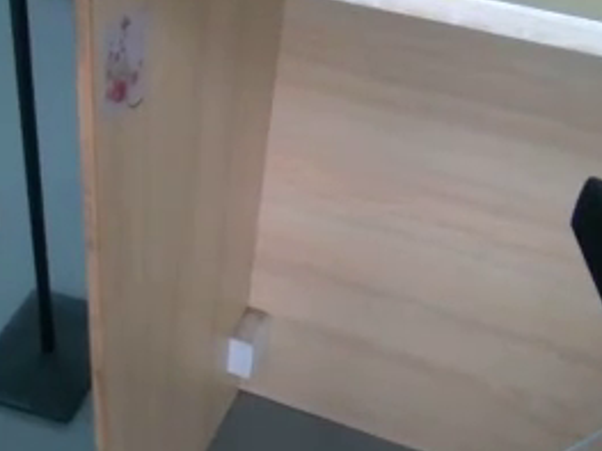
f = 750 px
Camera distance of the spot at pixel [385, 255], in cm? 107.7 centimeters.
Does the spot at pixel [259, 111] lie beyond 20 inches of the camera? Yes.
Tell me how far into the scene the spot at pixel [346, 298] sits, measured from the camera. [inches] 44.8 inches.
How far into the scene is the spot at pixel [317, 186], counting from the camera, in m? 1.044 meters.
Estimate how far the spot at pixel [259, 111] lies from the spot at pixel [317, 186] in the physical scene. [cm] 15.2 centimeters.
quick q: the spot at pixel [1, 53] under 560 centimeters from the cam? Yes.
